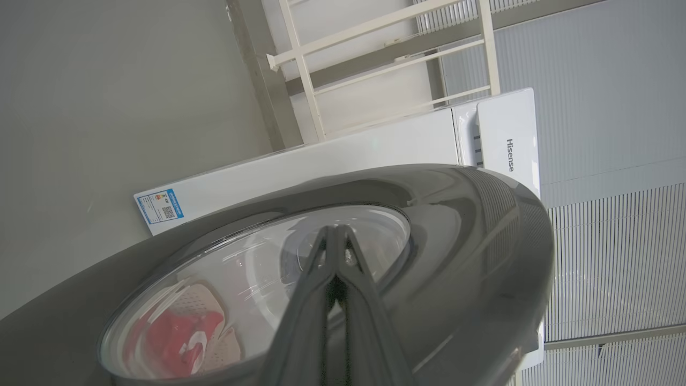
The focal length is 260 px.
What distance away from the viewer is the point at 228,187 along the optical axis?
50.6 cm

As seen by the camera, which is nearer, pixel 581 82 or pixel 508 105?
pixel 508 105

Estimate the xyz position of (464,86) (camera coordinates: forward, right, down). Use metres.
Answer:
(1.363, 0.633, -0.633)

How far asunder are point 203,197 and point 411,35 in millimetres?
1333

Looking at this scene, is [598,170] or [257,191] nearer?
[257,191]

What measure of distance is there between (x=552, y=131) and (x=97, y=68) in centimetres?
189.3

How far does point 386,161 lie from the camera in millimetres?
465

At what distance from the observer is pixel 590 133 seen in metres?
1.382

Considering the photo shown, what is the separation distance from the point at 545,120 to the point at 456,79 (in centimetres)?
54.3

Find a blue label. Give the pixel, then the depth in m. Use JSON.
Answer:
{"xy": [159, 206], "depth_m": 0.544}

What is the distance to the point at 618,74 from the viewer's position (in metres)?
1.268

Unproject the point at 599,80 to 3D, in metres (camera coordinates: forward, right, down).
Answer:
(1.288, 1.332, -0.659)

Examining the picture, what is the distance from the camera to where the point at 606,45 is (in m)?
1.231

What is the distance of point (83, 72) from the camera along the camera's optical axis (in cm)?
48.4

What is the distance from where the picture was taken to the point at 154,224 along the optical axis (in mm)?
563

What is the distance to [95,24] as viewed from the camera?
502 mm

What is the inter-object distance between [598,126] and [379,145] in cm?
164.3
